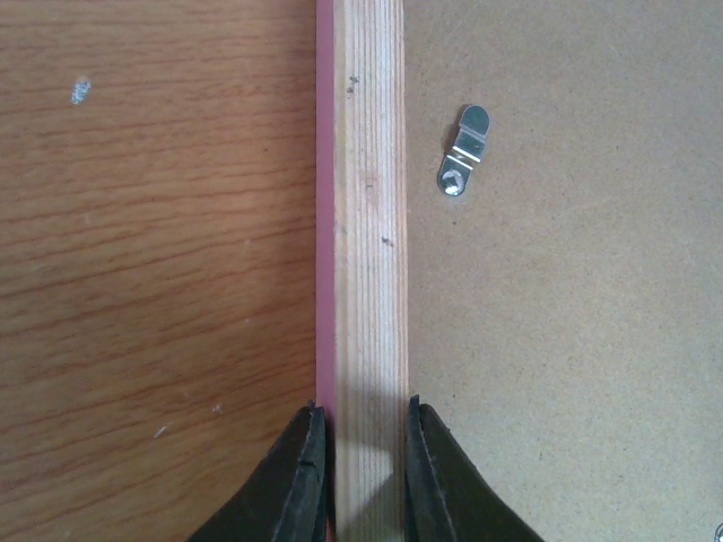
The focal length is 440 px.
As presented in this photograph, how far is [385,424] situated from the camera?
0.082m

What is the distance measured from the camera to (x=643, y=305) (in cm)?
12.1

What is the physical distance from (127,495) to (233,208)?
65 mm

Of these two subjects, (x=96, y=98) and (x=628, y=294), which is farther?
(x=628, y=294)

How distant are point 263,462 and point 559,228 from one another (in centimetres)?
9.2

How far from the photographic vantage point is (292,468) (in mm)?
64

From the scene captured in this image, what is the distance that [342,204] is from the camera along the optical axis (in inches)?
3.38

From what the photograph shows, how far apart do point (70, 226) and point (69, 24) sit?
0.043m

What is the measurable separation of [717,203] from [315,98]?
0.122 metres

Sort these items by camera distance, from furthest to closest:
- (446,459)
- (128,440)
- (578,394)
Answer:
1. (578,394)
2. (128,440)
3. (446,459)

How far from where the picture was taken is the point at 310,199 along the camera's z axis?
10.5 centimetres

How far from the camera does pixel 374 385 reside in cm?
8.4

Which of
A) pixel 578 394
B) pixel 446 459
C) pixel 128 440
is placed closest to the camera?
pixel 446 459

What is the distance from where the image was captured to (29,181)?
89 mm

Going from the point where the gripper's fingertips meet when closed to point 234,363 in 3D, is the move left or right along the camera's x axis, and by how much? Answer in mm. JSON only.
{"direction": "left", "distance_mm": 29}

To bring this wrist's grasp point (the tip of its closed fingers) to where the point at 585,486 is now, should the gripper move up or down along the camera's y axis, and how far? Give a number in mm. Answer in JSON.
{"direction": "down", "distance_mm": 20}

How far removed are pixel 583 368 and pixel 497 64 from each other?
0.082m

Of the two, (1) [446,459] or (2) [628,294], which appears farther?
(2) [628,294]

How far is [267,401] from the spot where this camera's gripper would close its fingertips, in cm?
2.3

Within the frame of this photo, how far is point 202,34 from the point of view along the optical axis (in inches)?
3.96

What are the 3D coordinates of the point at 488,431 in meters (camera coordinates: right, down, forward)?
(0.032, 0.039, 0.106)

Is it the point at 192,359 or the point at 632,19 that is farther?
the point at 632,19

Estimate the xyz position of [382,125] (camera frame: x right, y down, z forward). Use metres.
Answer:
(0.005, -0.030, 0.089)

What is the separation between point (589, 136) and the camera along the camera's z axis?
0.393ft

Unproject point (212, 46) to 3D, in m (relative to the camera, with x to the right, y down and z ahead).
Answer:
(-0.033, -0.052, 0.101)

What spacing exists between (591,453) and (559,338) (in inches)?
1.24

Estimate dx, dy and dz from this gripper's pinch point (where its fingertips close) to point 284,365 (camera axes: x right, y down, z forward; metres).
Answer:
(-0.018, -0.014, 0.007)
